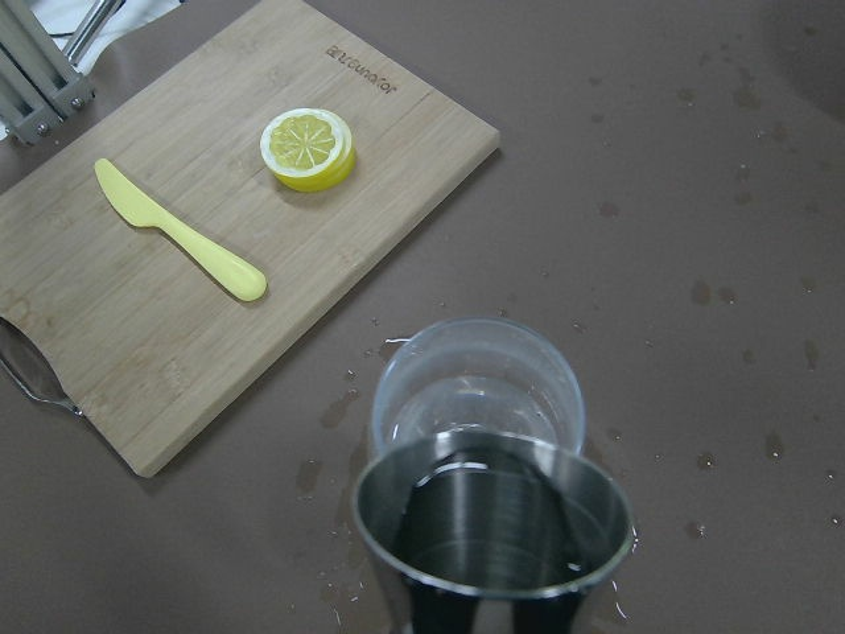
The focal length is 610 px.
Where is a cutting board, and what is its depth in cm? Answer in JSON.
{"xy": [148, 344], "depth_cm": 38.9}
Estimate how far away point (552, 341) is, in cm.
39.5
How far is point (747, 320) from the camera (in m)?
0.393
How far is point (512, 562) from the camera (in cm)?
16.1
